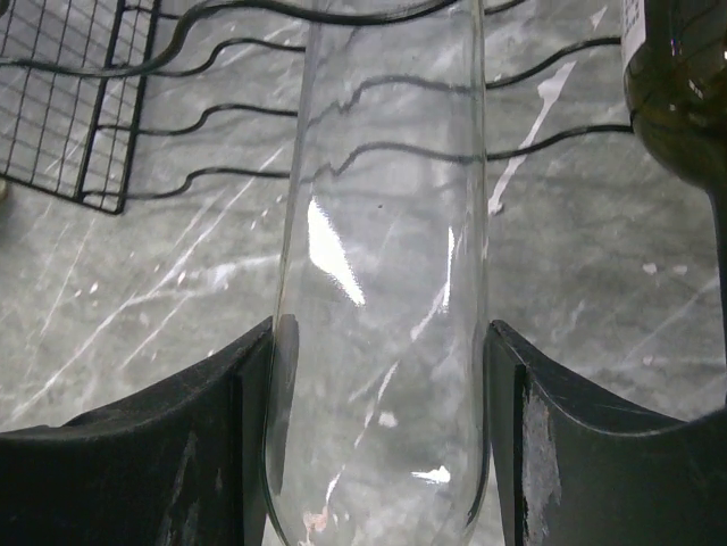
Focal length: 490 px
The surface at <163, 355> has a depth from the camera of 276mm.
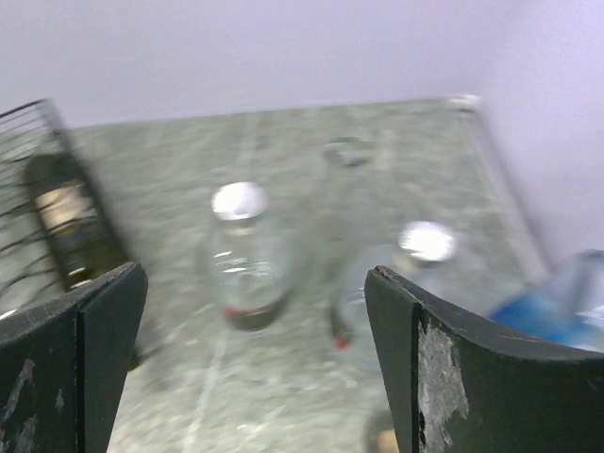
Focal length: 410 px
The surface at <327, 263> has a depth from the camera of 539mm.
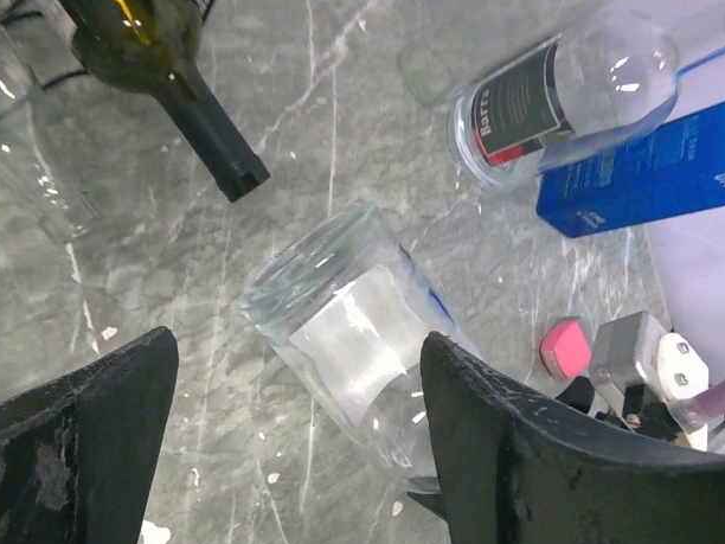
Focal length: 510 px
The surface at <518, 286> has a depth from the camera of 492mm.
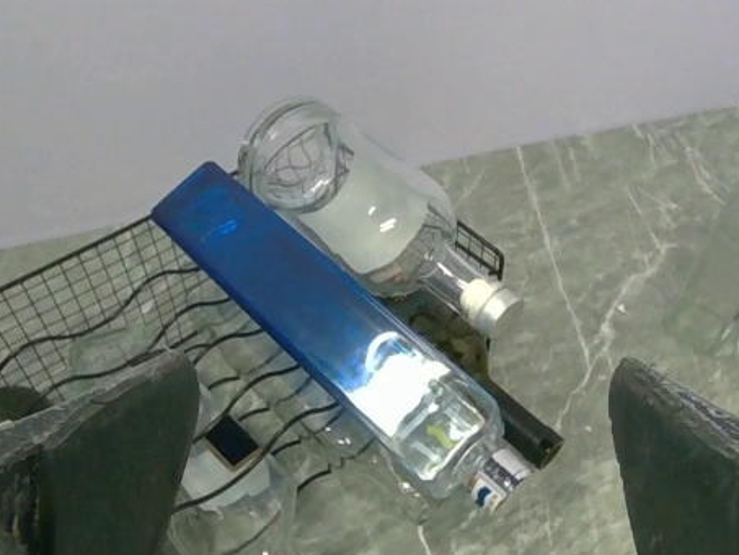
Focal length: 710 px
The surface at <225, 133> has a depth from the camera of 694mm.
